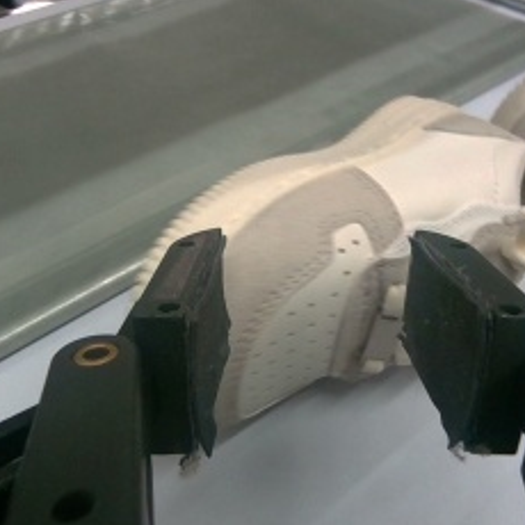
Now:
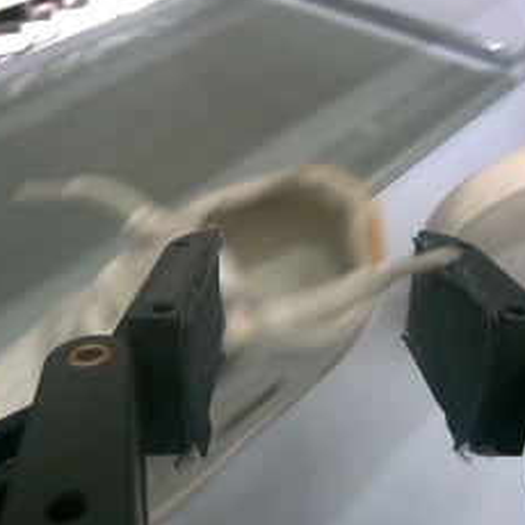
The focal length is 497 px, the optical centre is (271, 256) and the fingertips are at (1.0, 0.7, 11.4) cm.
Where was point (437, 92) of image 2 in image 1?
[500, 41]
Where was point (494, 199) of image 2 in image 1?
out of view
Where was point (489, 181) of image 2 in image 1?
out of view
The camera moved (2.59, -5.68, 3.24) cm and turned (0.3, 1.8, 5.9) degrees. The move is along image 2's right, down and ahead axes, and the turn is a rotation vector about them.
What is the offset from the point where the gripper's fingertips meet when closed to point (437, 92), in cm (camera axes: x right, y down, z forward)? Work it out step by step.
Same point in image 1: (500, 41)
Lens distortion: small
With the camera's turn undone = (500, 41) rotated by (-0.3, -1.8, -5.9) degrees = (458, 26)
Parallax in y = 26 - 92 = -66 px
Pixels from centre = 26 - 256 = -230 px
Depth = (focal length · move down - pixels from centre · move ahead) / parallax = (497 · (-5.68) - (-230) · 3.24) / (-66) = (-2822.96 - (-745.2)) / (-66) = -2077.76 / (-66) = 31.5 cm
Right of the camera = (x - centre x) · depth / focal length = (437 - 271) · 31.5 / 497 = 10.5 cm
Down from the camera = (y - centre y) · depth / focal length = (92 - 256) · 31.5 / 497 = -10.4 cm
Offset = (right, down, depth) - fingertips = (10.5, -10.4, 31.5) - (1.0, 0.7, 11.4) = (9.5, -11.1, 20.1) cm
Is that point where the fingertips would close? no
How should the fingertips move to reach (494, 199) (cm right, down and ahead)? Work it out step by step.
Same point in image 1: out of view, so can't triangulate
Estimated depth ≈ 15.6 cm
Right of the camera = (x - centre x) · depth / focal length = (494 - 271) · 15.6 / 497 = 7.0 cm
Down from the camera = (y - centre y) · depth / focal length = (199 - 256) · 15.6 / 497 = -1.8 cm
Offset = (right, down, depth) - fingertips = (7.0, -1.8, 15.6) - (1.0, 0.7, 11.4) = (6.0, -2.5, 4.2) cm
Is that point where the fingertips would close? no
